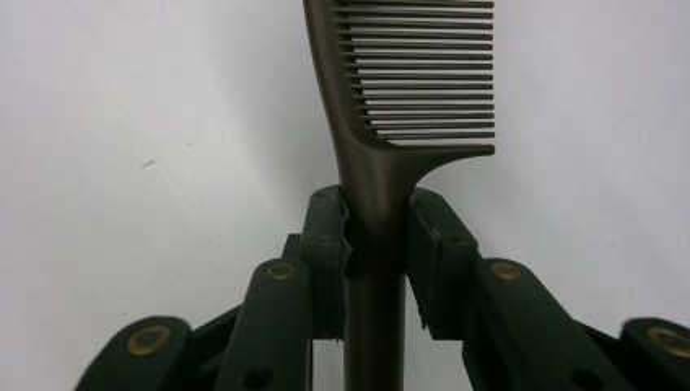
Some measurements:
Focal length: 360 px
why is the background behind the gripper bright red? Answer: it isn't red, it's whitish grey
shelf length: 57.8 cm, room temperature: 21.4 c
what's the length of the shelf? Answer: 57.8 cm
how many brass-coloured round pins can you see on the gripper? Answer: there are four brass-coloured pins in view.
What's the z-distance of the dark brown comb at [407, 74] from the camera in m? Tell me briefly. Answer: Roughly 0.089 m from the viewpoint.
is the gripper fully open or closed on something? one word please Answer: closed
